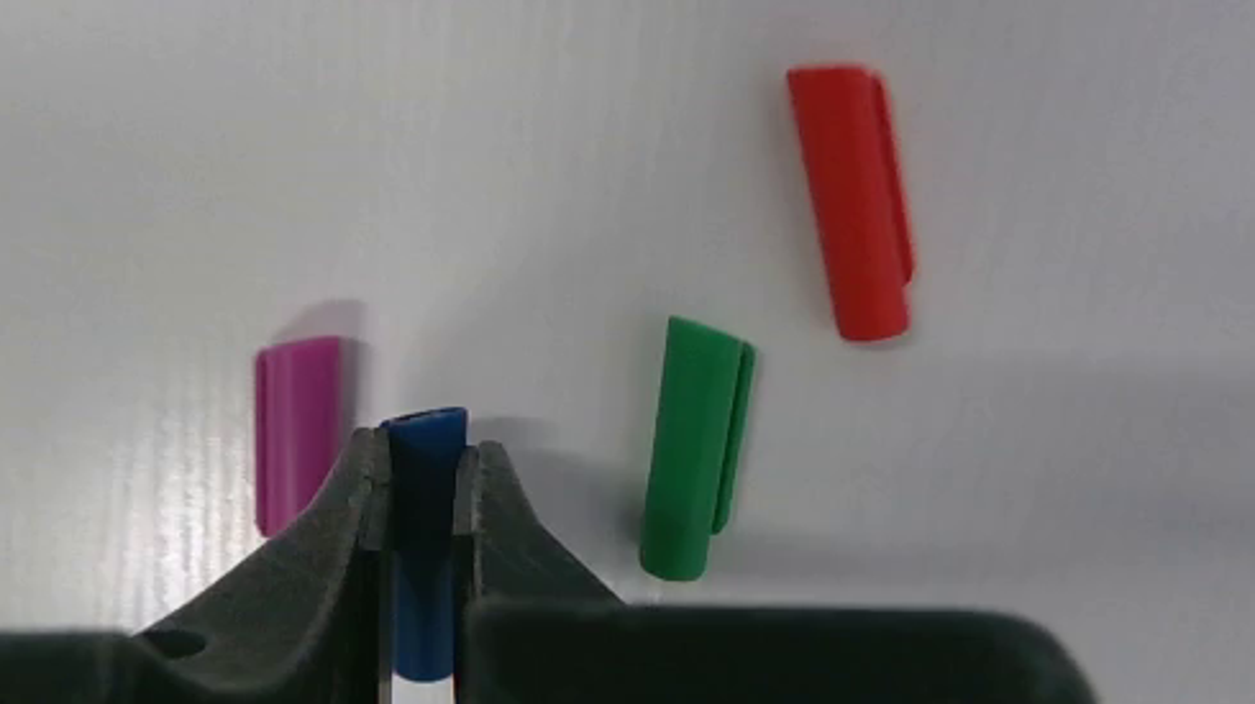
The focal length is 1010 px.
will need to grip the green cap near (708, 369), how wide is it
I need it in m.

0.013 metres

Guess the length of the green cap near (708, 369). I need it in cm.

4.0 centimetres

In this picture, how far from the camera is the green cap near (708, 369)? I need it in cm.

15.3 centimetres

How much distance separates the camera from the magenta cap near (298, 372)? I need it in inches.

6.1 inches

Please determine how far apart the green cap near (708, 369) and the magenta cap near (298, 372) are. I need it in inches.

2.5 inches

